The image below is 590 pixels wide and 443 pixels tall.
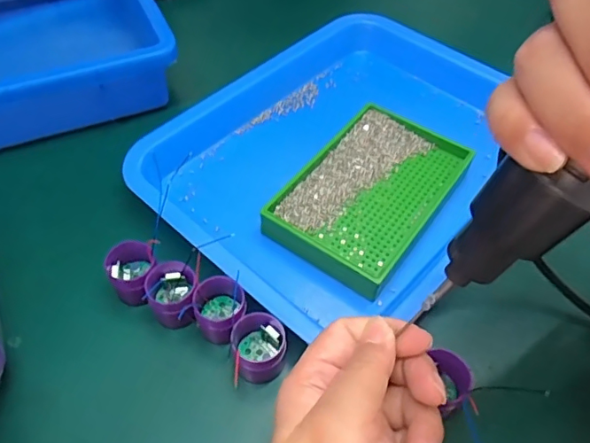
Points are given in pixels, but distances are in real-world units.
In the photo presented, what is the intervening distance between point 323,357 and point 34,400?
0.178 m

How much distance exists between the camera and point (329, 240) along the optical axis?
1.095 ft

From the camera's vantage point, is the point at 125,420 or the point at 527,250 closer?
the point at 527,250

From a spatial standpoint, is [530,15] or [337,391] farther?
[530,15]

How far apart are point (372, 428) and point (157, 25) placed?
344 mm

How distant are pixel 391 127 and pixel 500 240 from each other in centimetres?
22.7

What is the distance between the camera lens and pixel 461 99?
0.444 metres

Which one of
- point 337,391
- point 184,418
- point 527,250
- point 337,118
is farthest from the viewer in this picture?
point 337,118

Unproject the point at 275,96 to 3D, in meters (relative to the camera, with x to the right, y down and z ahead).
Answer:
(-0.016, -0.106, 0.438)

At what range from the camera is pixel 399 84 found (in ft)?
1.512

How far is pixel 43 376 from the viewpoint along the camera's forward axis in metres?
0.297

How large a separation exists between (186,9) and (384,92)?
9.23 inches

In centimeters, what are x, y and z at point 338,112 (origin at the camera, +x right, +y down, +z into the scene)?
(3.7, -9.1, 43.7)

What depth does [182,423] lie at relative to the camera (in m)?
0.285

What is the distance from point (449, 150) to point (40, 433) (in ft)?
1.051

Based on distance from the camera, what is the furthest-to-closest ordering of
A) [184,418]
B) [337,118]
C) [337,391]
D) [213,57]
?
[213,57]
[337,118]
[184,418]
[337,391]

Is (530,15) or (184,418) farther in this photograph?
(530,15)

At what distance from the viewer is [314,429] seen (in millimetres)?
188

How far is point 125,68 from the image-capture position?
379 mm

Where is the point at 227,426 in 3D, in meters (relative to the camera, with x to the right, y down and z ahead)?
(-0.037, 0.111, 0.281)

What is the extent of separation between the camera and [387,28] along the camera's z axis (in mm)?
472

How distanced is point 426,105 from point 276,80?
130 mm

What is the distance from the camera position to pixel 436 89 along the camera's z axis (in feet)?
1.487
